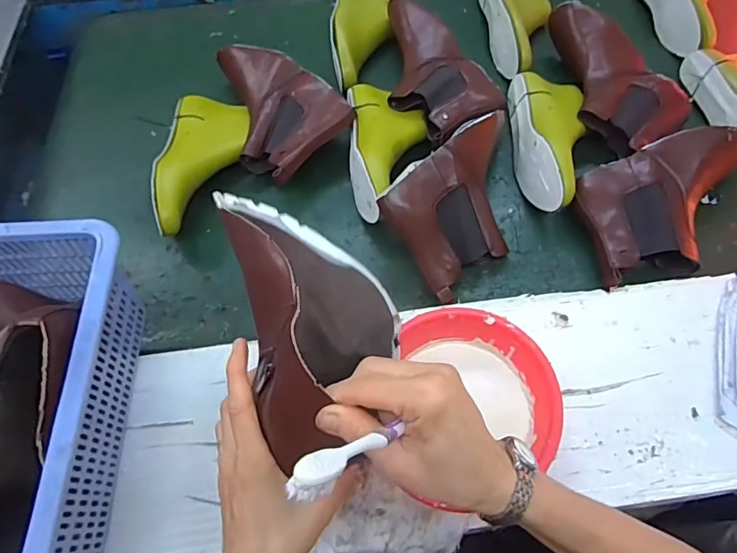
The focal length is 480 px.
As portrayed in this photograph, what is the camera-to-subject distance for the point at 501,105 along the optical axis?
0.744m

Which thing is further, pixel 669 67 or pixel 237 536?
pixel 669 67

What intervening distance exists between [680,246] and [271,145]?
57.2 centimetres

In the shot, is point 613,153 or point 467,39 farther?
point 467,39

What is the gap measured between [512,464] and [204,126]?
654 mm

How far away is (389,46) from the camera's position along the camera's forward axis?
2.818 ft

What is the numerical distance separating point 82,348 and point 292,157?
0.374 m

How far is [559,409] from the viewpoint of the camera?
1.510ft

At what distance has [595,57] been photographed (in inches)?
28.93

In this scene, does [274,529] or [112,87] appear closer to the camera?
[274,529]

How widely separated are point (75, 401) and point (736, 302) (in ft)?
2.324

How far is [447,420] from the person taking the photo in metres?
0.283

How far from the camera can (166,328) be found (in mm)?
651

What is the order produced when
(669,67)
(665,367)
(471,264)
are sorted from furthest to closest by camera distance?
(669,67), (471,264), (665,367)

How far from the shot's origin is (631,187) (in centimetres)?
61.5

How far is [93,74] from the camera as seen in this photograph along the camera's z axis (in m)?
0.895

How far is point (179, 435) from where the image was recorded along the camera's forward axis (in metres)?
0.551

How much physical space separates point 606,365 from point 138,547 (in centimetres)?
54.3

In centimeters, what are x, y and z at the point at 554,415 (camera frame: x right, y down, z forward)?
(18.4, 13.7, 46.0)

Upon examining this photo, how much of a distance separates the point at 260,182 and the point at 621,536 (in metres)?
0.634

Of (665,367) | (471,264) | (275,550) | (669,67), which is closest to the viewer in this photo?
(275,550)

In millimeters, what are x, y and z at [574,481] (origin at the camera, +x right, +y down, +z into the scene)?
(215, 215, 487)

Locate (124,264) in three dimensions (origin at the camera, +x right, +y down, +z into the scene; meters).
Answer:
(-0.339, -0.017, 0.708)
